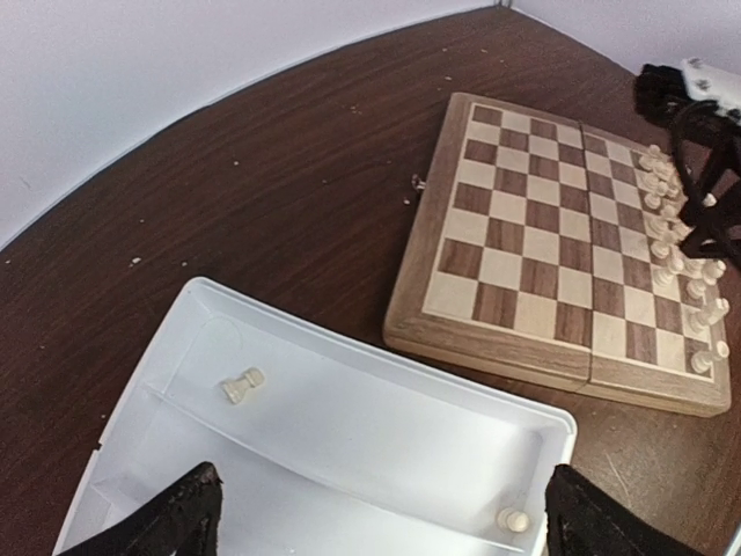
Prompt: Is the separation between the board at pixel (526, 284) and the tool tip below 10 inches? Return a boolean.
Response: true

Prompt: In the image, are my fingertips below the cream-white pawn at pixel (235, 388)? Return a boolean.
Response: True.

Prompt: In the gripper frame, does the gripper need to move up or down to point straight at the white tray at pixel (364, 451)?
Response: In the gripper's own frame, the vertical direction toward the white tray at pixel (364, 451) is down.

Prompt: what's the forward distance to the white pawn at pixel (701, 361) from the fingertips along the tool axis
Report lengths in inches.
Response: The forward distance from the fingertips along the tool axis to the white pawn at pixel (701, 361) is 4.7 inches.

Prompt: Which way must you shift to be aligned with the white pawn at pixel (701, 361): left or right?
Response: In this image, the white pawn at pixel (701, 361) sits on the gripper's right.

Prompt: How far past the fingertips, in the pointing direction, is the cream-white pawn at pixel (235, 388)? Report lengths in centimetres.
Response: In the pointing direction, the distance still to close between the jaws and the cream-white pawn at pixel (235, 388) is 12.9 centimetres.

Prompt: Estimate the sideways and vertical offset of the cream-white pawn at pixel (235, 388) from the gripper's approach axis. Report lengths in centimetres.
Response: The alignment correction needed for the cream-white pawn at pixel (235, 388) in the gripper's frame is 9.9 centimetres to the left and 7.2 centimetres down.

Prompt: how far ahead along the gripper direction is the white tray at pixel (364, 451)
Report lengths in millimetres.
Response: The approach depth from the fingertips to the white tray at pixel (364, 451) is about 106 millimetres.

